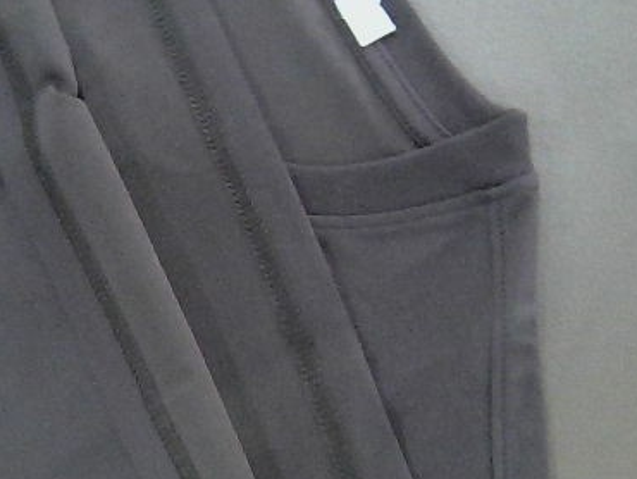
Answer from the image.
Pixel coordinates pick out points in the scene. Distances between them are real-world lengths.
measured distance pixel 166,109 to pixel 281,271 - 7.1 centimeters
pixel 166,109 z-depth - 27.7 centimeters
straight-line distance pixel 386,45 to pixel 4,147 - 14.2 centimeters
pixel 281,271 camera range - 25.8 centimeters
